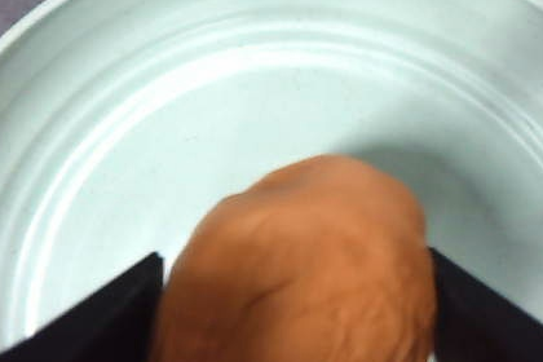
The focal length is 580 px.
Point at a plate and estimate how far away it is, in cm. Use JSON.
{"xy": [223, 54], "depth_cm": 15.2}
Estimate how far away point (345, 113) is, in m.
0.148
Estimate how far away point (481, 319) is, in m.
0.094
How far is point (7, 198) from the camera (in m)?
0.156
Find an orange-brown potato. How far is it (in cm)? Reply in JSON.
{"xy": [295, 322], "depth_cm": 8.6}
